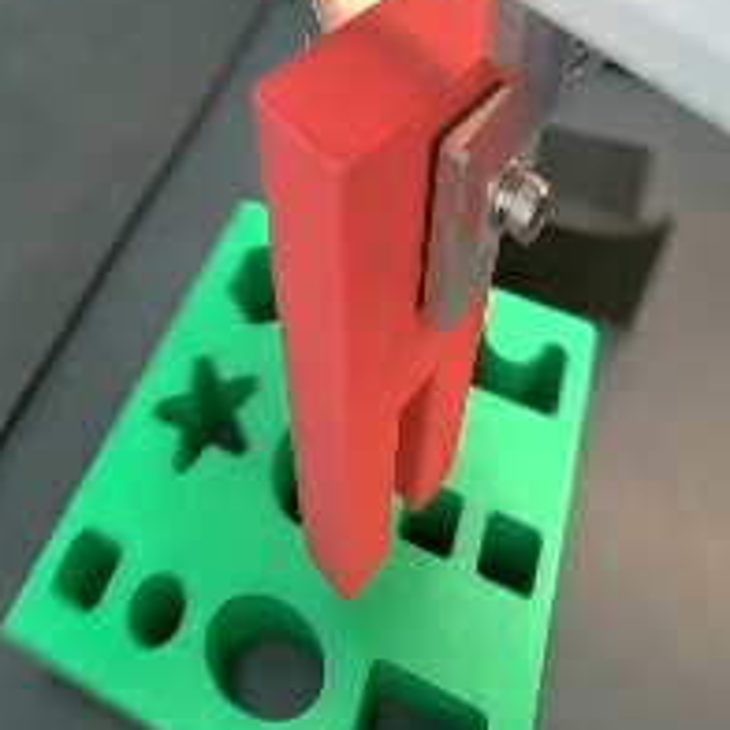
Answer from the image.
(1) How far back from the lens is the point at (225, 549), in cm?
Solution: approx. 27.7cm
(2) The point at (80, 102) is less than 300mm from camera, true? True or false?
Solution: false
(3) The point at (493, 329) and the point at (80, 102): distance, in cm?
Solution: approx. 29.8cm
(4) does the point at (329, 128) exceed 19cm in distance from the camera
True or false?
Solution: false
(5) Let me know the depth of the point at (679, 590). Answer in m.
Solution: approx. 0.312m
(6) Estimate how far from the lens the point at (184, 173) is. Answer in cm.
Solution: approx. 47.2cm
